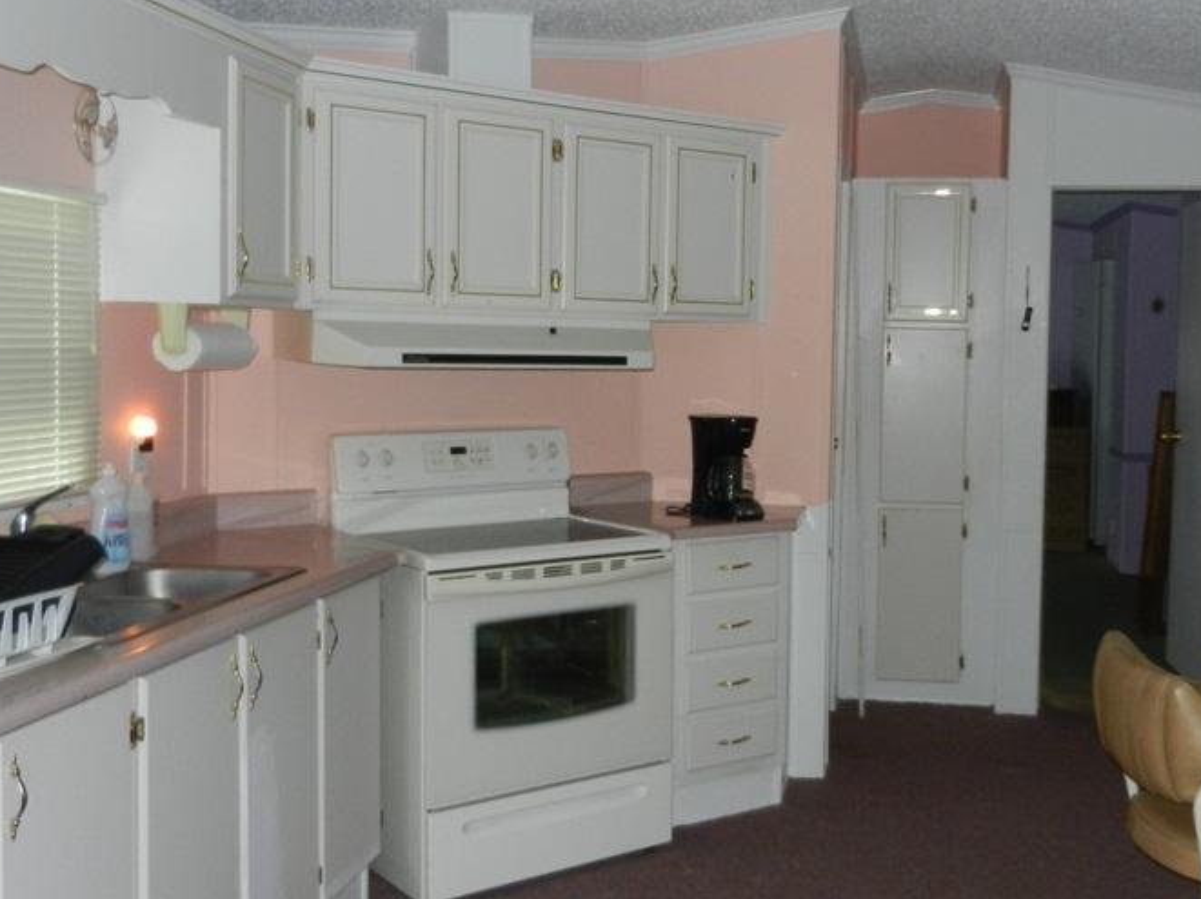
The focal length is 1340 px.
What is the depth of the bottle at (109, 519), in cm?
316.3
